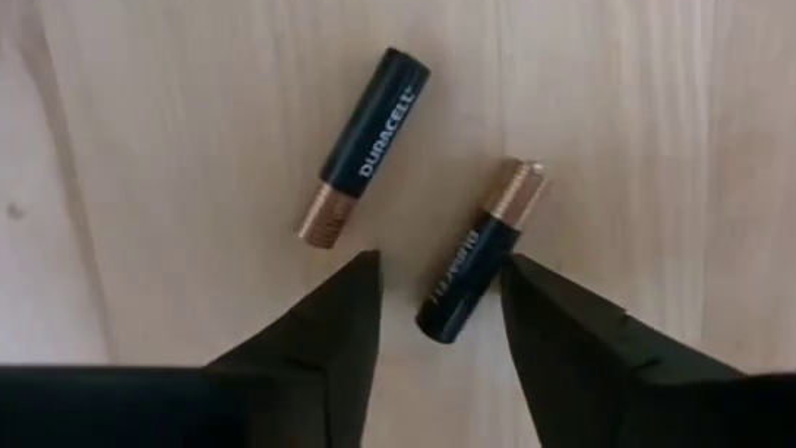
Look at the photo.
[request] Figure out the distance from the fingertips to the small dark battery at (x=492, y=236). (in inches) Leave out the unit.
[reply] 0.7
